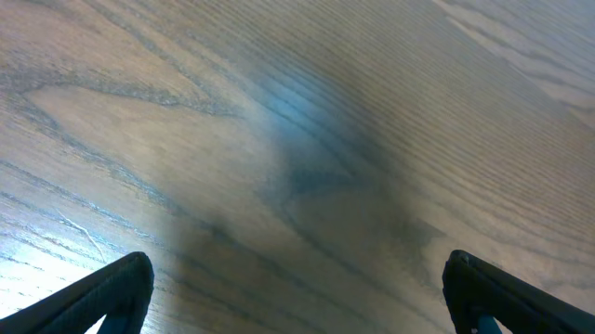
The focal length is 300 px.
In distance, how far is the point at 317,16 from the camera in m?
0.21

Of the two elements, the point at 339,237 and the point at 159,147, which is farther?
the point at 339,237

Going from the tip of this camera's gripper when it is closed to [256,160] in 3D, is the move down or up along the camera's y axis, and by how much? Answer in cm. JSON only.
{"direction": "up", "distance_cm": 3.8}

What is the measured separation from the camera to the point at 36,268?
131mm

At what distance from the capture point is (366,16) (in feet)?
0.75

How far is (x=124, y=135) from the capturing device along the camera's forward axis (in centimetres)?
15.4

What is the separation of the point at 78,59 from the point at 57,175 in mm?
61

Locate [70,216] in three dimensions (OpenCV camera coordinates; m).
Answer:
(-0.105, 0.024, 0.139)

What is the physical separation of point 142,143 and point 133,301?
3.61 inches

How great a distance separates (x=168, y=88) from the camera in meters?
0.17

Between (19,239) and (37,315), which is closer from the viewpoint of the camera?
(37,315)

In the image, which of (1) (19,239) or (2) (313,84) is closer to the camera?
(1) (19,239)

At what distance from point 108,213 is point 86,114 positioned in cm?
5.2

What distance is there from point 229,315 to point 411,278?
11.5cm

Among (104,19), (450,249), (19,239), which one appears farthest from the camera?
(450,249)

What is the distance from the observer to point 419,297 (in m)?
0.19

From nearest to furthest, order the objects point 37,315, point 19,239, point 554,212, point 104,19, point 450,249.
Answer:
1. point 37,315
2. point 19,239
3. point 104,19
4. point 450,249
5. point 554,212

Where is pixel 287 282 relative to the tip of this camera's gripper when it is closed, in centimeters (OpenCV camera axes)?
(-0.4, 3.0, 7.1)

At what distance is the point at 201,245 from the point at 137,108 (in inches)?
3.16

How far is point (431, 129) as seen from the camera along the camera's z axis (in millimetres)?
225

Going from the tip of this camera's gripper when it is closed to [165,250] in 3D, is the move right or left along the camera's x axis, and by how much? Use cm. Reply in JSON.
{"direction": "left", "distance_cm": 6.4}

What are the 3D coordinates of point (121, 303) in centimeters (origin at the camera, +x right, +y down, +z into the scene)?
(-4.8, 3.9, 8.3)

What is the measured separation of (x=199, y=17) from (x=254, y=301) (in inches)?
6.62

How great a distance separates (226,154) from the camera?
0.558 feet

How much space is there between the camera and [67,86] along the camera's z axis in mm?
151

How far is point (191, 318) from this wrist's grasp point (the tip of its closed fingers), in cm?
8.3

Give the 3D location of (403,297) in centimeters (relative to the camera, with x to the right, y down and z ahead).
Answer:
(6.8, 8.2, 18.7)
